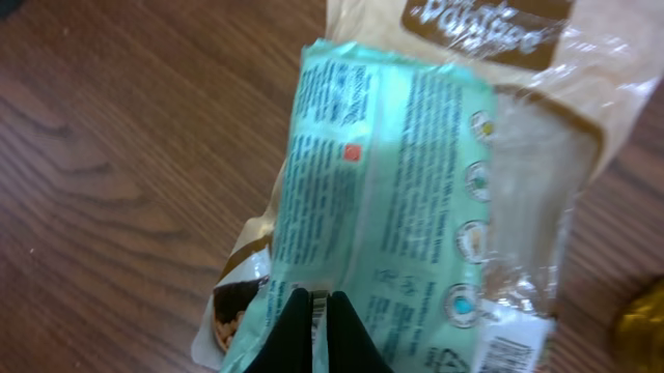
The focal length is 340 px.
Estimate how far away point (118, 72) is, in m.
0.198
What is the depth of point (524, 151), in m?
0.145
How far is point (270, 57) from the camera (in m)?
0.183
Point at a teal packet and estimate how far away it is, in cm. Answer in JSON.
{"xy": [384, 218], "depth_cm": 10.3}
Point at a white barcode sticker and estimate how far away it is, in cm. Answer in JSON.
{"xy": [515, 332], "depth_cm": 11.9}
